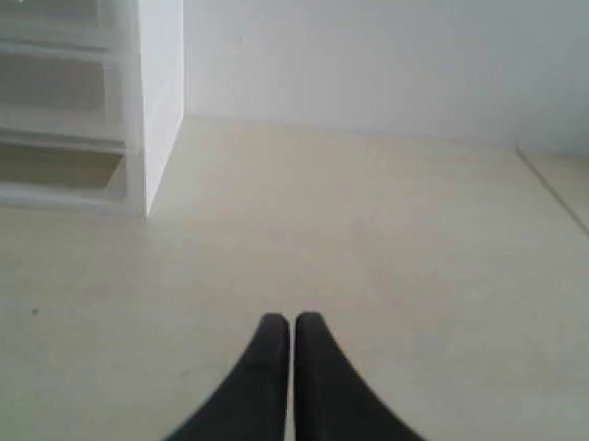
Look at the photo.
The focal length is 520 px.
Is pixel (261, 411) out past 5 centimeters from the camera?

Yes

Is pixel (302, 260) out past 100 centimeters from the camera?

No

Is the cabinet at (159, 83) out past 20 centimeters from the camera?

Yes

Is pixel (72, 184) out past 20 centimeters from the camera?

Yes

